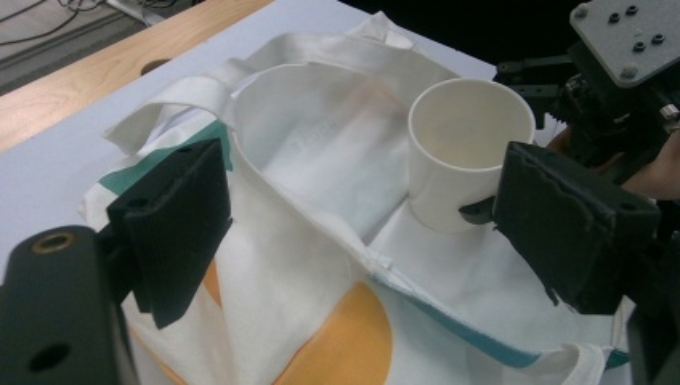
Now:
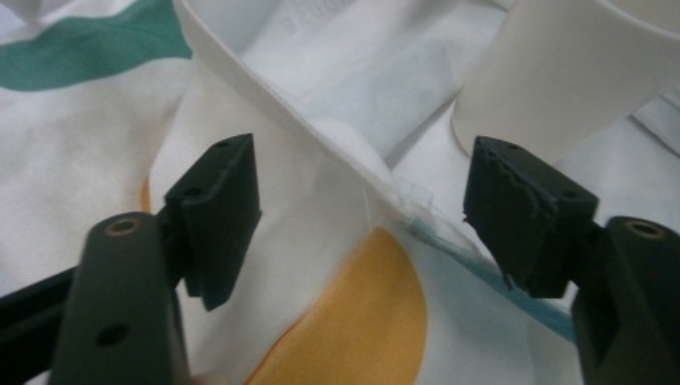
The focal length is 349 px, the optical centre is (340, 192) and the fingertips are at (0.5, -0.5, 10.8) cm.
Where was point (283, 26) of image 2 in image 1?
[292, 148]
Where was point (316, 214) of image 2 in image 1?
[318, 275]
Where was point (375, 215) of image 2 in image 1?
[356, 274]
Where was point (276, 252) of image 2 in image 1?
[293, 297]
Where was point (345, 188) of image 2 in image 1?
[336, 256]
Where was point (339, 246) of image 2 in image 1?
[334, 293]
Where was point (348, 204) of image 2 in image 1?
[339, 267]
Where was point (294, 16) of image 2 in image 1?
[299, 141]
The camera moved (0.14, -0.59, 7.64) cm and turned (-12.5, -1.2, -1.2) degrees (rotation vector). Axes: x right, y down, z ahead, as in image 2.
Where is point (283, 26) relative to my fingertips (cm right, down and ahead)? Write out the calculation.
Same point in image 1: (292, 148)
Lens distortion: small
Without the rotation = (292, 148) rotated by (12.5, 1.2, 1.2) degrees = (299, 66)
Disparity in y = 66 - 26 = 40 px
Pixels from centre = 66 - 192 = -126 px
Depth = (focal length · move down - pixels from centre · move ahead) / disparity = (349 · (-0.59) - (-126) · 7.64) / 40 = (-205.91 - (-962.64)) / 40 = 756.73 / 40 = 18.9 cm
Right of the camera = (x - centre x) · depth / focal length = (283 - 340) · 18.9 / 349 = -3.1 cm
Down from the camera = (y - centre y) · depth / focal length = (26 - 192) · 18.9 / 349 = -9.0 cm
From the fingertips = (right, down, depth) - fingertips = (-3.1, -9.0, 18.9) - (0.5, -0.5, 10.8) = (-3.6, -8.5, 8.1) cm
Would the fingertips close on that exact spot? no
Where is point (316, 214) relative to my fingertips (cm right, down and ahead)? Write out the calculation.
Same point in image 1: (318, 275)
Lens distortion: small
Without the rotation = (318, 275) rotated by (12.5, 1.2, 1.2) degrees = (325, 197)
Disparity in y = 197 - 214 = -17 px
Pixels from centre = 197 - 192 = 5 px
Depth = (focal length · move down - pixels from centre · move ahead) / disparity = (349 · (-0.59) - 5 · 7.64) / (-17) = (-205.91 - 38.2) / (-17) = -244.11 / (-17) = 14.4 cm
Right of the camera = (x - centre x) · depth / focal length = (316 - 340) · 14.4 / 349 = -1.0 cm
Down from the camera = (y - centre y) · depth / focal length = (214 - 192) · 14.4 / 349 = 0.9 cm
From the fingertips = (right, down, depth) - fingertips = (-1.0, 0.9, 14.4) - (0.5, -0.5, 10.8) = (-1.5, 1.4, 3.6) cm
Would the fingertips close on that exact spot? no
